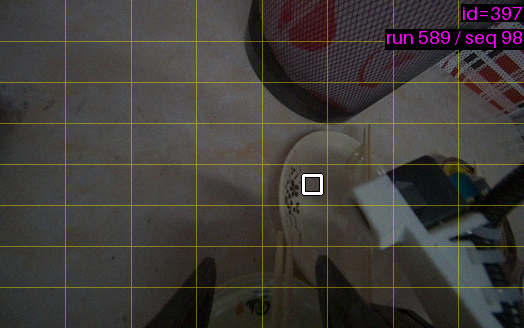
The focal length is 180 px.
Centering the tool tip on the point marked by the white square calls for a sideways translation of 4.6 centimetres right.
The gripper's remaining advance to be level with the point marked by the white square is 8.8 centimetres.
